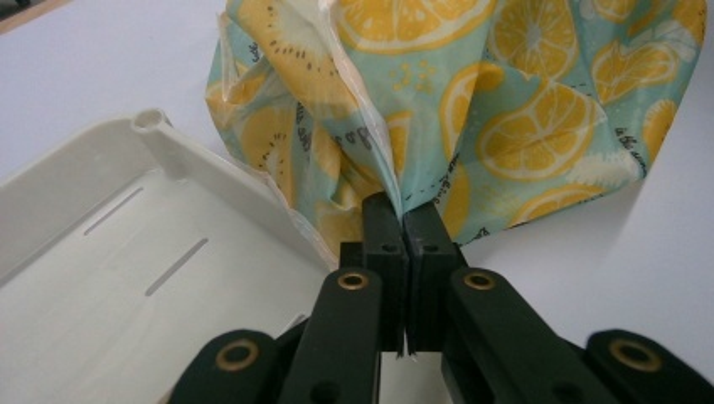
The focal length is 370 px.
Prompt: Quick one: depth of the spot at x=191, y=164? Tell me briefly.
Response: The camera is separated from the spot at x=191, y=164 by 17.7 centimetres.

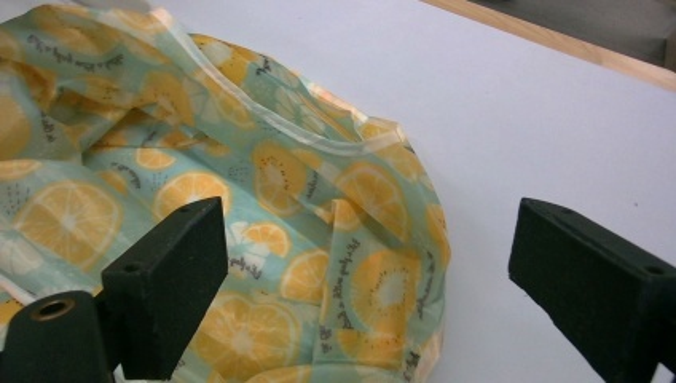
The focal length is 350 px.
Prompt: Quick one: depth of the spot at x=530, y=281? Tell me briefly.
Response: The camera is separated from the spot at x=530, y=281 by 9.0 centimetres.

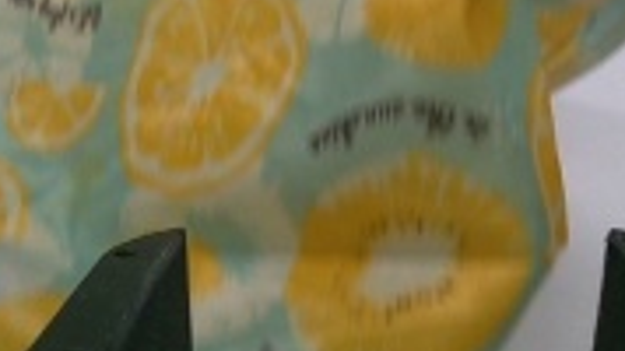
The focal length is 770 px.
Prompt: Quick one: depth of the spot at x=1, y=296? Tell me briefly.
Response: The camera is separated from the spot at x=1, y=296 by 17.5 centimetres.

